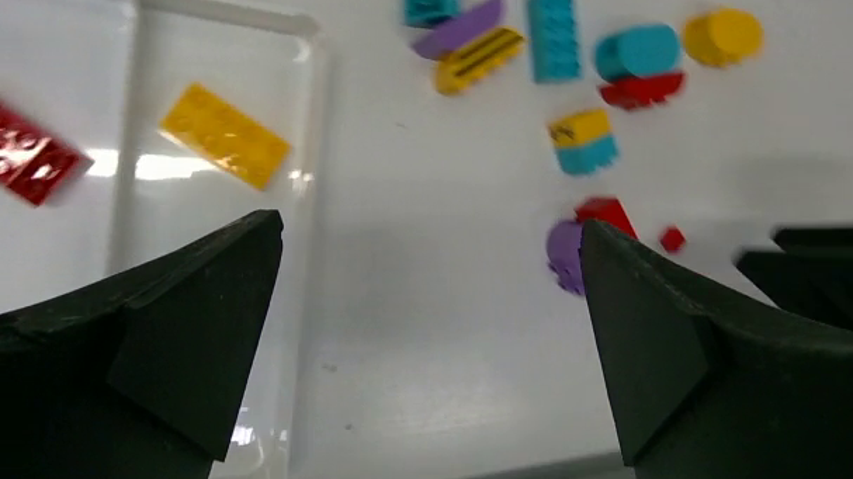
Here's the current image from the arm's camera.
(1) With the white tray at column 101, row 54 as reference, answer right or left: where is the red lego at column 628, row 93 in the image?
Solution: Right
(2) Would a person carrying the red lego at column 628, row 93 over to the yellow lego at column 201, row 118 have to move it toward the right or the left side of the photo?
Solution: Left
